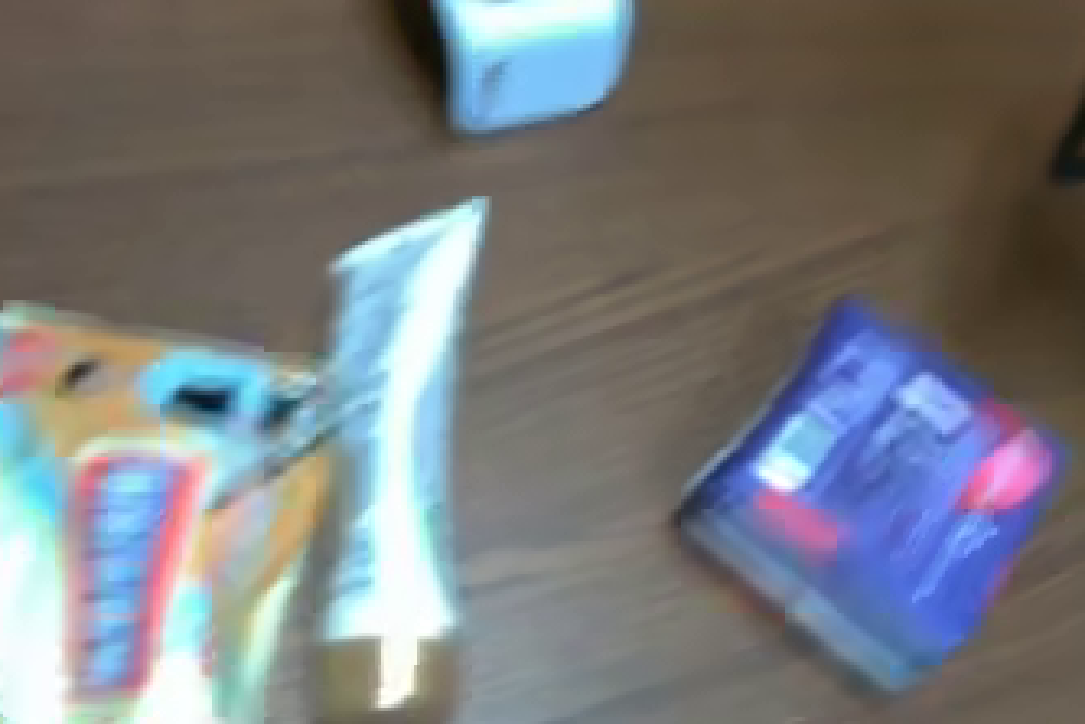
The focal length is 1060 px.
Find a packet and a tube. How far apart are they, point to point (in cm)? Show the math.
Packet: at (865, 507), depth ≈ 43.4 cm
Tube: at (402, 275), depth ≈ 42.8 cm
Offset in the image plane ≈ 21.0 cm
Depth offset = 43.4 - 42.8 = 0.6 cm
Distance = √(offset in the image plane² + depth offset²) = √(21.0² + 0.6²) = 21.0 cm
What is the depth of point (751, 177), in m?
0.570
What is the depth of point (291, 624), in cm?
39.9
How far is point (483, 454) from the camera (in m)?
0.455
